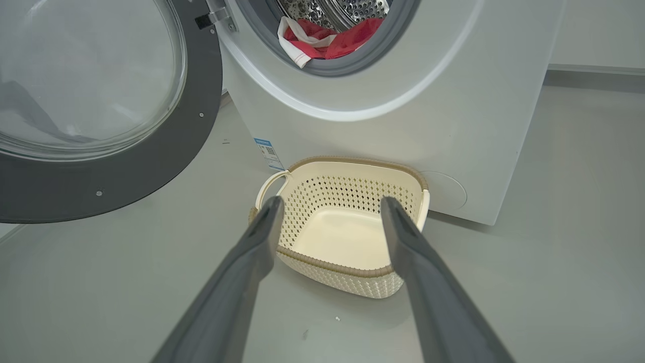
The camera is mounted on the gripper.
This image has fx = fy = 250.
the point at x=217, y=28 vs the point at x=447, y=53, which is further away The point at x=217, y=28.
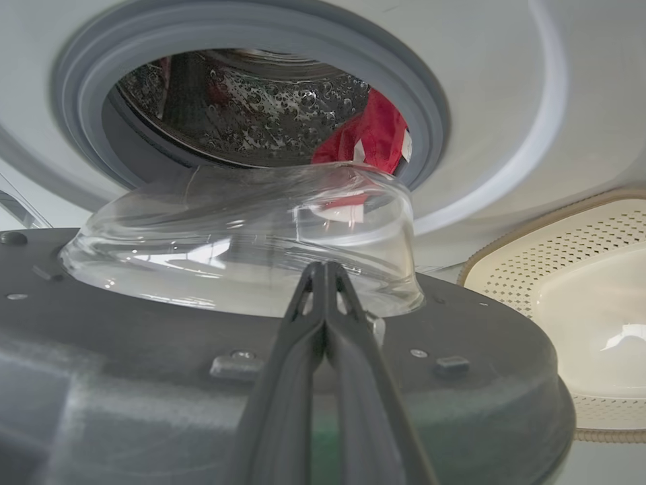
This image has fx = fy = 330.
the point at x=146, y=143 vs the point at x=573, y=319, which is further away The point at x=573, y=319.
